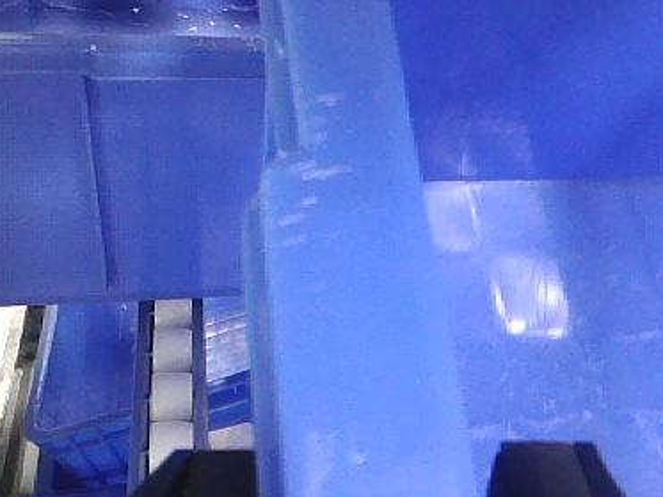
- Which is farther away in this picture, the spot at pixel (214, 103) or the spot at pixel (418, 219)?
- The spot at pixel (214, 103).
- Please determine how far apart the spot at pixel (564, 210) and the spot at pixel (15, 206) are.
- 28.4 centimeters.
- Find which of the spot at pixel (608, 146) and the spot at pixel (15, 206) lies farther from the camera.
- The spot at pixel (15, 206).
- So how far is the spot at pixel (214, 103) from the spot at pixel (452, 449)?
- 33.0 centimeters.
